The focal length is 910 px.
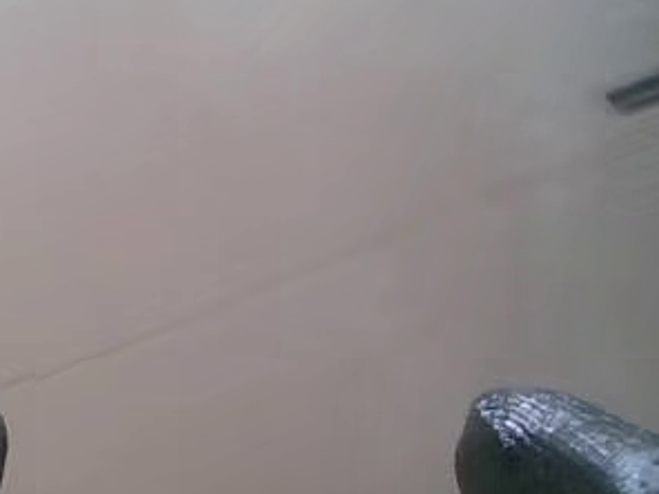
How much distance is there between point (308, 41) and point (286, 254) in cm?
13.7

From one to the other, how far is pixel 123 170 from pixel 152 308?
0.327 feet

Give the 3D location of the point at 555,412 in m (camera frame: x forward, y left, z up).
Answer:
(0.091, -0.022, -0.016)

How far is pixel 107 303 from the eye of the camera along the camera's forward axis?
547 millimetres

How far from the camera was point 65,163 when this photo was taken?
48.9 centimetres

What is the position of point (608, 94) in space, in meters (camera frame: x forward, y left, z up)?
(0.612, -0.171, 0.094)

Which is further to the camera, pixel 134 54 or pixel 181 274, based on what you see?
pixel 181 274

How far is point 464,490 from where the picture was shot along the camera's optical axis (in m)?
0.107

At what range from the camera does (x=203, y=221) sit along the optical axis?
542 millimetres

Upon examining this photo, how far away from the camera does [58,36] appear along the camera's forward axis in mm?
454

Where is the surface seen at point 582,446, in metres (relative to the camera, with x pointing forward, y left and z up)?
(0.083, -0.022, -0.018)

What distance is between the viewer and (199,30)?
1.574 ft

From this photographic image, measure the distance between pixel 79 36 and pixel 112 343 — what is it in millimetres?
201

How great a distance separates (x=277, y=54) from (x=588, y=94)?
21.4 cm

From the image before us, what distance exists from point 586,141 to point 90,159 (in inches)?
12.76

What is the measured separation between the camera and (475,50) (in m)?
0.553

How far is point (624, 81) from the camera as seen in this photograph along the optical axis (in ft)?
2.003

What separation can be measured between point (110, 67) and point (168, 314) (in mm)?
169

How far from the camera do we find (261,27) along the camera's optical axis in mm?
493
